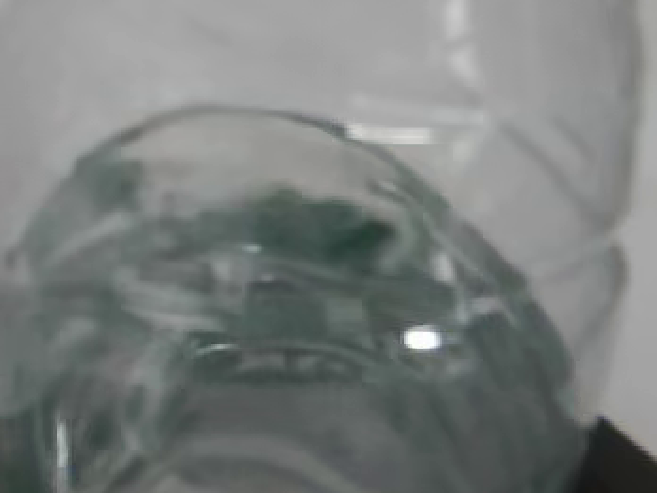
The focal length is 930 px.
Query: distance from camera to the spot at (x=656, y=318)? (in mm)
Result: 251 millimetres
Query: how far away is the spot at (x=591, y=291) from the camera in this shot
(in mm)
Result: 256 millimetres
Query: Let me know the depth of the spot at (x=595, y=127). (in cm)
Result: 34 centimetres
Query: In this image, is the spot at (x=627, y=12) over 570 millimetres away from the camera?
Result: Nope
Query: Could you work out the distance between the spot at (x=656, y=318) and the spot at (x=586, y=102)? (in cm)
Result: 12 centimetres
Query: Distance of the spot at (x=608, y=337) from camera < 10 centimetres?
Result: Nope
